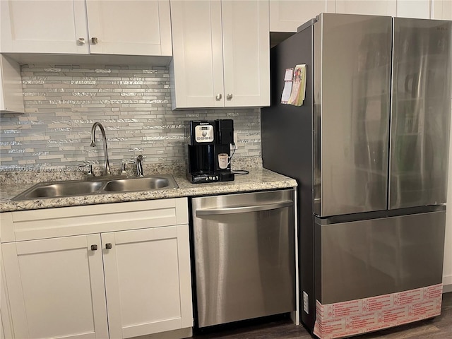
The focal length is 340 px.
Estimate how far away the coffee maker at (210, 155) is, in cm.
205.5
